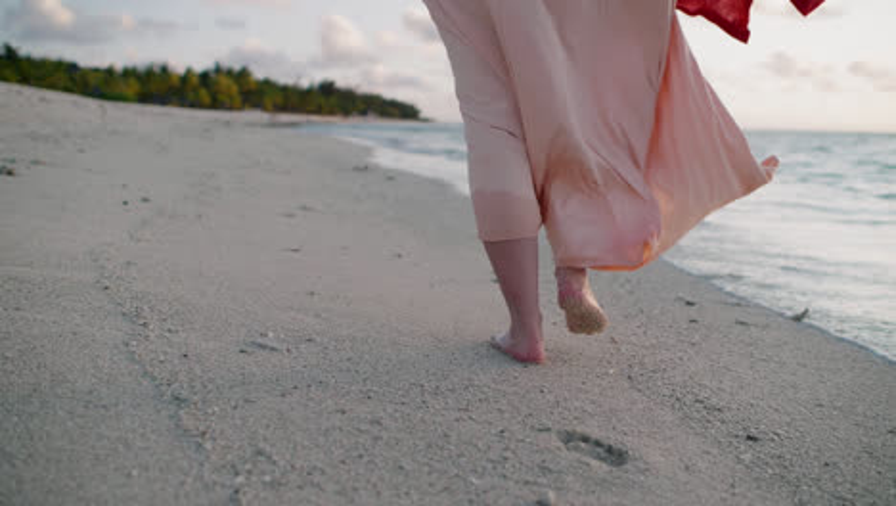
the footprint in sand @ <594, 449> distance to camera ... 1.61 m
